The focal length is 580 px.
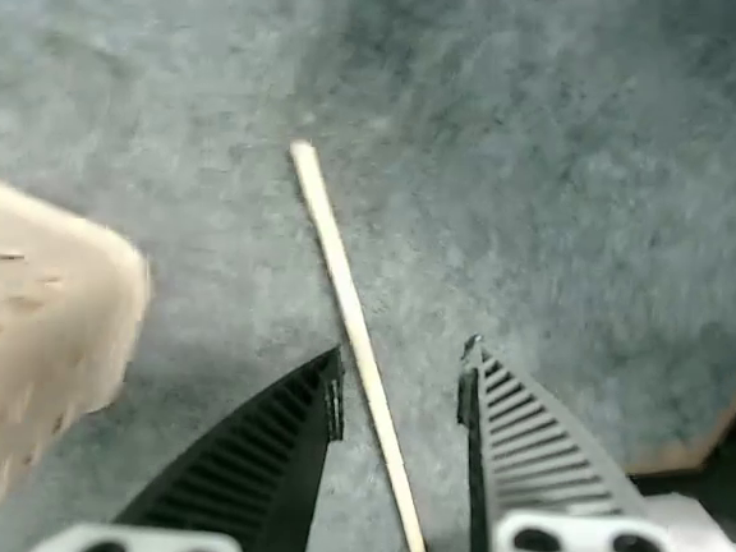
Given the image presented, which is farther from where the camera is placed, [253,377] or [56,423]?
[253,377]

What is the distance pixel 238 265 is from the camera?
0.182 m

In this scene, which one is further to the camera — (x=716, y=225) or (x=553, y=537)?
(x=716, y=225)

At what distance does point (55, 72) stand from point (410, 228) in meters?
0.113

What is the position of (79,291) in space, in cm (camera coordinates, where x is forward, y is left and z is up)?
(16.1, 8.0, -0.4)

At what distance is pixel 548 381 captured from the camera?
0.187 m

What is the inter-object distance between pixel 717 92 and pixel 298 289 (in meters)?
0.130

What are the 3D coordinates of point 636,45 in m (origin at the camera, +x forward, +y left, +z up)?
(0.152, -0.071, 0.061)

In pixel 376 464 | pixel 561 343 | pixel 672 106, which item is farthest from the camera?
pixel 376 464

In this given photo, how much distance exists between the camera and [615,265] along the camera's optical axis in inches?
6.76

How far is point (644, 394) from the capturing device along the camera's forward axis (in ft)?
0.607

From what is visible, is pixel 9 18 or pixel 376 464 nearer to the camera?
pixel 9 18

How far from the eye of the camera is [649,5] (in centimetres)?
14.9

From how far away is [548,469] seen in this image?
88 mm

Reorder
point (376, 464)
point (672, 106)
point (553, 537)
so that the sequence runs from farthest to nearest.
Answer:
point (376, 464), point (672, 106), point (553, 537)

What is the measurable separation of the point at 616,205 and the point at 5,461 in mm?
171

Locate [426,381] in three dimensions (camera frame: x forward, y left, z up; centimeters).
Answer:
(18.9, -1.9, -3.5)

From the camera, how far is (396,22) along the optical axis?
0.156m

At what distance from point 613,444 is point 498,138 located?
0.109 m

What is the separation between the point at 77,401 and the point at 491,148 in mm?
142

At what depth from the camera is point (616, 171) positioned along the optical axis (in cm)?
16.3

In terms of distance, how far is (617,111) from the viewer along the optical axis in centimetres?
15.8

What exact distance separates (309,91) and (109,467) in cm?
15.4
